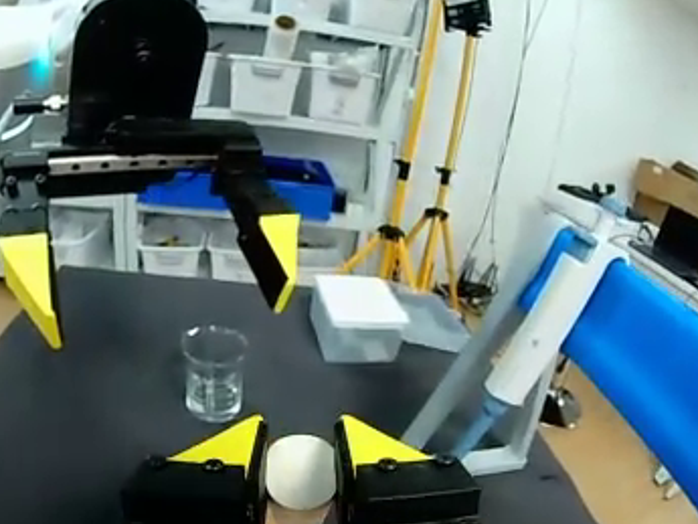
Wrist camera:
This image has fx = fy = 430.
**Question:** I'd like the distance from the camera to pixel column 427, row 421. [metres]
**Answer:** 0.35

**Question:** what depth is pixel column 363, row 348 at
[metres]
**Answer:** 0.54

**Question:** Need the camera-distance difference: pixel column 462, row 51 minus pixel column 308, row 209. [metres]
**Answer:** 0.37

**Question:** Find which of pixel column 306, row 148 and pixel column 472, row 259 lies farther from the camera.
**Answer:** pixel column 472, row 259

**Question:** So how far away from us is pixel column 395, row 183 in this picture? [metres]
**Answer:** 1.94

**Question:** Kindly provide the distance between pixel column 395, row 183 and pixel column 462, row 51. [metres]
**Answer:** 0.96

